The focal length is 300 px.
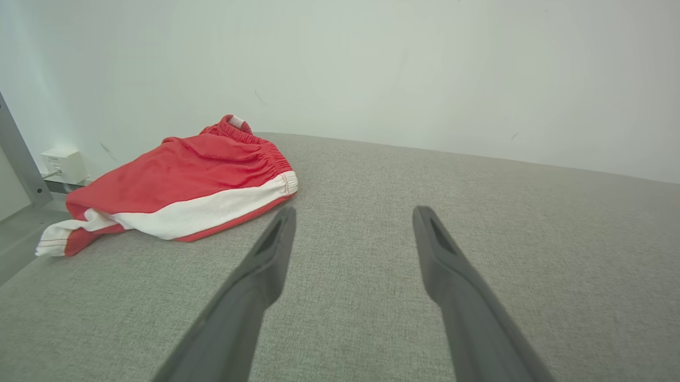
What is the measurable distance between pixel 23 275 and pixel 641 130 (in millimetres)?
993

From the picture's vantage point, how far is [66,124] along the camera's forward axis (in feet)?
2.534

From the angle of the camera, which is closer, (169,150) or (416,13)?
(169,150)

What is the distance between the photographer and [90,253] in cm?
26.2

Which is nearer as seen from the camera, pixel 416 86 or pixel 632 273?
pixel 632 273

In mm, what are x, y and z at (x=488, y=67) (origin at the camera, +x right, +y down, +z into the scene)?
(294, -246, 574)

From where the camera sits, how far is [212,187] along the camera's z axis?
0.961 feet

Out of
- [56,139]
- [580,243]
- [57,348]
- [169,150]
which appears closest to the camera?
[57,348]

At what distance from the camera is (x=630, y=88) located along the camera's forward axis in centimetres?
54.8

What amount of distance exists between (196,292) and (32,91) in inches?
35.77

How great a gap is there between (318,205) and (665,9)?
2.372 ft

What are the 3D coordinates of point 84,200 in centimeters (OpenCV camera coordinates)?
(-24.7, 0.9, 28.1)

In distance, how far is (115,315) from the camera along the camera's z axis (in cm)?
20.8

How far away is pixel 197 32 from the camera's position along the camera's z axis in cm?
62.5

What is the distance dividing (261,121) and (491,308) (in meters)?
0.690

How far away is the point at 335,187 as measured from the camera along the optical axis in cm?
34.4

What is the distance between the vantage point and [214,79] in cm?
66.3

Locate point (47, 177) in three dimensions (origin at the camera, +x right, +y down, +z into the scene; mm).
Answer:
(-810, -37, 803)

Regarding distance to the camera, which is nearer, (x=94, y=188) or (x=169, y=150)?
(x=94, y=188)

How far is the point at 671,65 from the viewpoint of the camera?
518 mm

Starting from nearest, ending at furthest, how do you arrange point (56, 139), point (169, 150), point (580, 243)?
point (580, 243) → point (169, 150) → point (56, 139)

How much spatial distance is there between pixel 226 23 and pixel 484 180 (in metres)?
0.580

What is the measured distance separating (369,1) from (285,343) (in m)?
0.593
